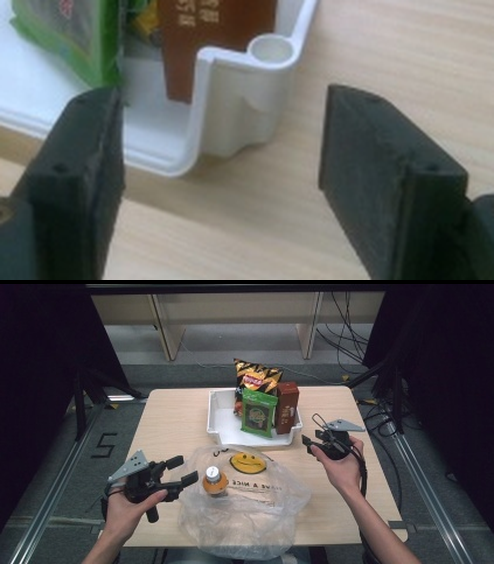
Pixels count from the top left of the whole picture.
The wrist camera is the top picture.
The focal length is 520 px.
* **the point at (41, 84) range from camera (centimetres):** 28.2
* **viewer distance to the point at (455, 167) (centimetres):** 7.7
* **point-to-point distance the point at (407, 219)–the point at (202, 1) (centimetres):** 16.3
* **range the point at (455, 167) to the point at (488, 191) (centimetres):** 19.8
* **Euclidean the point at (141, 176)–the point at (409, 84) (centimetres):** 15.5
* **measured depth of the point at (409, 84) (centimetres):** 29.6
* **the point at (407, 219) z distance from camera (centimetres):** 7.8
